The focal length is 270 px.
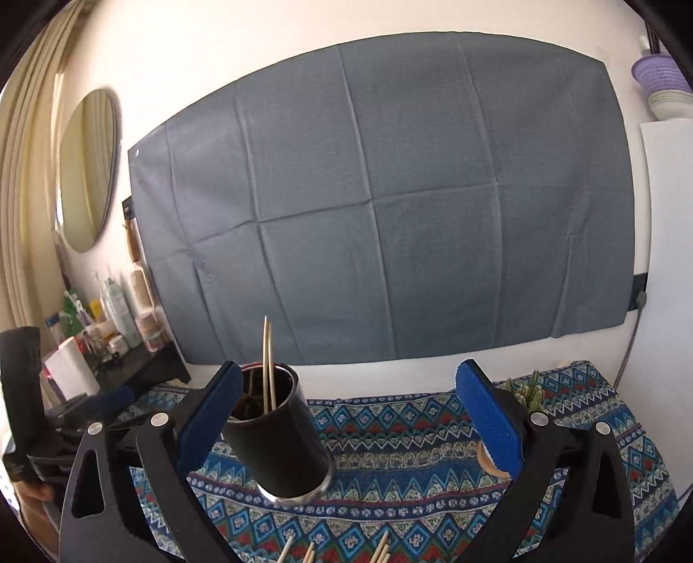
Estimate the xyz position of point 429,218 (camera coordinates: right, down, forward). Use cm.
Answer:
(13.3, -11.2, 40.2)

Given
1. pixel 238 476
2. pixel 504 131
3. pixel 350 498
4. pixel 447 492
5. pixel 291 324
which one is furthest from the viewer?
pixel 291 324

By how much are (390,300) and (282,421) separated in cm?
29.4

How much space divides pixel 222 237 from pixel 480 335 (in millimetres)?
534

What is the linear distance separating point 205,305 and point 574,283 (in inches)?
31.10

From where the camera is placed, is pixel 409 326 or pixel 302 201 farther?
pixel 409 326

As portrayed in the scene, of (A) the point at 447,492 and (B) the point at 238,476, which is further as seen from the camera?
(B) the point at 238,476

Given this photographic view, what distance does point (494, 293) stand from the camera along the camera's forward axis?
0.422 meters

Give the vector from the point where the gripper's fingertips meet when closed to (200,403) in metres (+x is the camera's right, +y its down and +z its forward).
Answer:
(-0.051, 0.003, -0.053)

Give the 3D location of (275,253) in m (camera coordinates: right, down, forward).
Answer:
(-0.128, -0.064, 0.472)

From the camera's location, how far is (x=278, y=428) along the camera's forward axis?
222 mm

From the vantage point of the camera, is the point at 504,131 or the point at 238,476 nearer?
the point at 238,476

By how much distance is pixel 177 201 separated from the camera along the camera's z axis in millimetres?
477

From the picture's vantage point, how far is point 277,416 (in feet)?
0.721

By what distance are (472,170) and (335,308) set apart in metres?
0.339

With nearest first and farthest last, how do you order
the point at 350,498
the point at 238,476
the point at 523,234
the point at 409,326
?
1. the point at 350,498
2. the point at 238,476
3. the point at 523,234
4. the point at 409,326

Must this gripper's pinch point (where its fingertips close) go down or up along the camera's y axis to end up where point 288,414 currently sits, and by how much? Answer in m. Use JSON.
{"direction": "down", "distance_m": 0.082}

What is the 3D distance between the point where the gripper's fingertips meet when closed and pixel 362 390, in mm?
369

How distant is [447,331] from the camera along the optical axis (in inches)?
18.25

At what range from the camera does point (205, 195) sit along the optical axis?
0.462 meters

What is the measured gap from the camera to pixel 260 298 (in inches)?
20.17

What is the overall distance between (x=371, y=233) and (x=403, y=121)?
194 millimetres

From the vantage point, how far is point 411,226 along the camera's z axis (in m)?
0.412

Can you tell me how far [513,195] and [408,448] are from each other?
42.4cm

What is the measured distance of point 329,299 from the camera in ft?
1.590

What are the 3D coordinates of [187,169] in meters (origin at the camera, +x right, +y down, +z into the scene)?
(-0.333, -0.249, 0.448)

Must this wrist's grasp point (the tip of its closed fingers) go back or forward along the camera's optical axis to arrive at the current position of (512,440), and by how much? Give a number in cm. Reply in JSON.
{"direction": "back", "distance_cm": 7.0}
